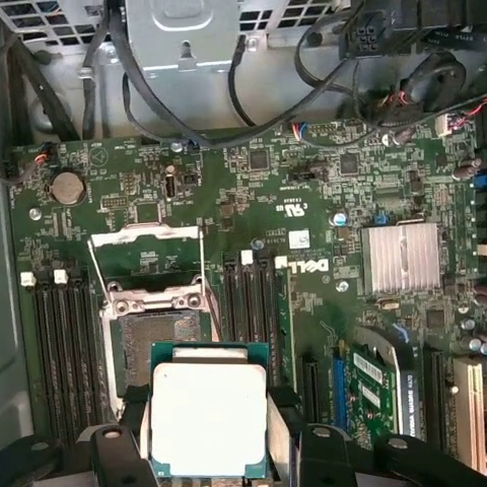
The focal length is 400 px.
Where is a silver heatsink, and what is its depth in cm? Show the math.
Position in the image: (402, 253)
Edge pixels: (364, 260), (438, 256)
Apparent size = √((438 - 364)² + (260 - 256)²) = 74 px
Physical size ≈ 4.7 cm
Depth = focal length × physical size / apparent size = 400 × 4.7 / 74 = 25.4 cm
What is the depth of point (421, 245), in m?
0.26
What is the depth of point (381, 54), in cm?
20.3
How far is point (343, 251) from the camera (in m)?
0.27
